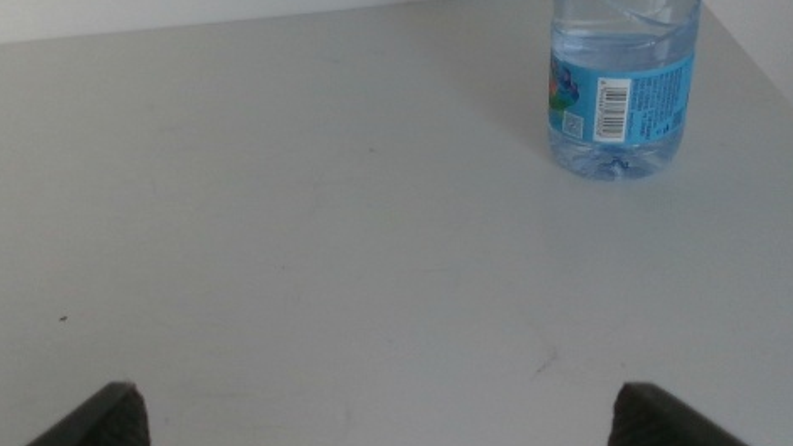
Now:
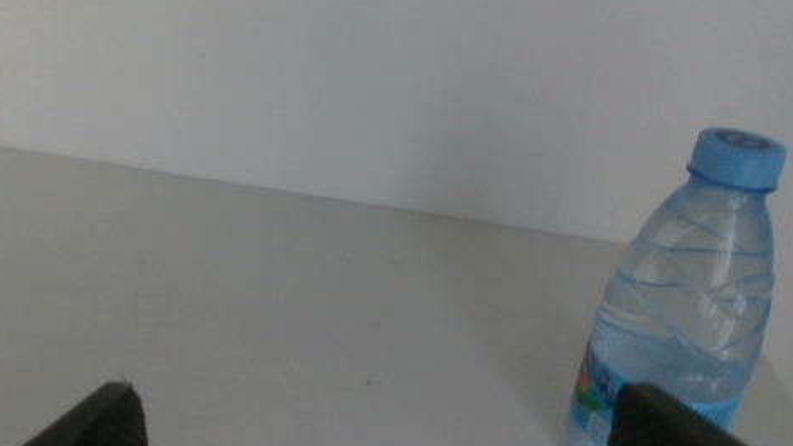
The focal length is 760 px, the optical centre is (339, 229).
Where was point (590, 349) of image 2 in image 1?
[552, 58]
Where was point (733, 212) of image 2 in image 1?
out of view
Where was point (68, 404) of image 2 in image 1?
[114, 222]
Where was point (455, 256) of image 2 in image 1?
[435, 33]
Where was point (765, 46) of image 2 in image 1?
out of view
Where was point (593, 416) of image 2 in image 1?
[565, 114]
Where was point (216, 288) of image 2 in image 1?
[220, 110]
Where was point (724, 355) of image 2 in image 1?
[667, 15]
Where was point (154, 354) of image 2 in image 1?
[177, 170]
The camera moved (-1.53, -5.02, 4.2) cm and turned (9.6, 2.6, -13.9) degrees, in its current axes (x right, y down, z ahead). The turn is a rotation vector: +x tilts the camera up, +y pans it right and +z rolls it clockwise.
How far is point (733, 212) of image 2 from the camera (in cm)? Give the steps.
In image 1: out of view, so can't triangulate
Depth by eye ≈ 28.8 cm
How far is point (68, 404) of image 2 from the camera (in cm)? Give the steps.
In image 1: (114, 222)
Lens distortion: small
Corrected for the turn = (114, 222) rotated by (-9.6, -2.6, 13.9) degrees = (68, 290)
Disparity in y = 290 - 404 = -114 px
Pixels from centre = 290 - 229 = 61 px
Depth = (focal length × move down - pixels from centre × move ahead) / disparity = (760 × (-5.02) - 61 × 4.2) / (-114) = (-3815.2 - 256.2) / (-114) = -4071.4 / (-114) = 35.7 cm
